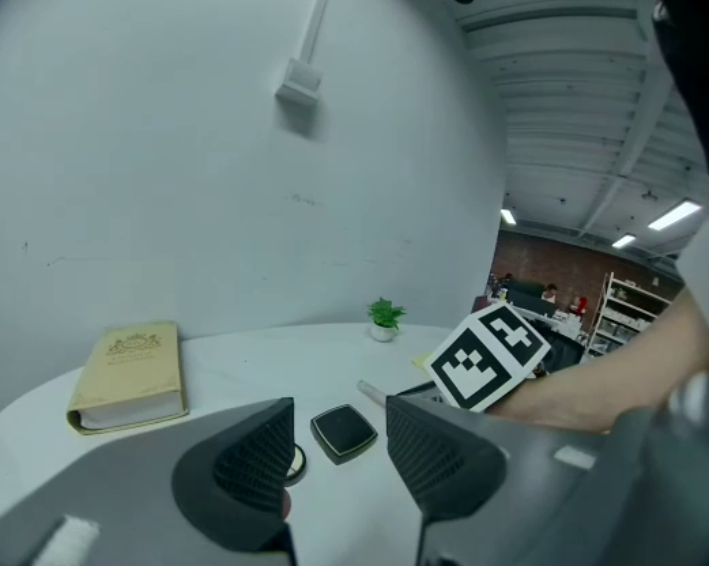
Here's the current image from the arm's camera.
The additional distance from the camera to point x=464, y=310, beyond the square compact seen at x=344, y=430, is 124.7 centimetres.
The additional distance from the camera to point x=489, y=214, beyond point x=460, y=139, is 49.5 centimetres.
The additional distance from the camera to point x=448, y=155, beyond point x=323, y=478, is 66.1 centimetres.
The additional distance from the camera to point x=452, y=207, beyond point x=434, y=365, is 77.3 centimetres.
